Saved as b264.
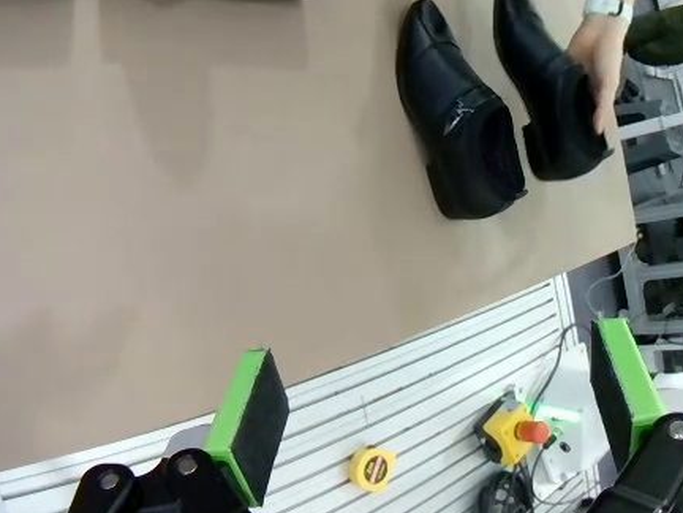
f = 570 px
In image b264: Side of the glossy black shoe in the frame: right.
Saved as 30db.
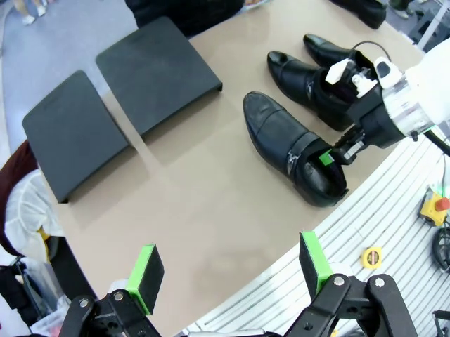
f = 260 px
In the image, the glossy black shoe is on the right.
